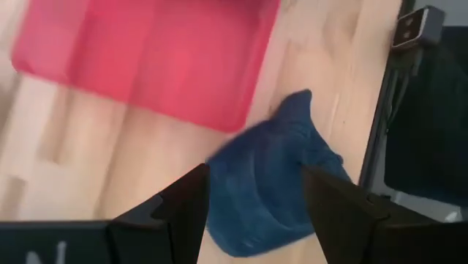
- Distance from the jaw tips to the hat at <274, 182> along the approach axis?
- 15.3 cm
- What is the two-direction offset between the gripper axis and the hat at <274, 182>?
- Right 3.6 cm, down 9.7 cm
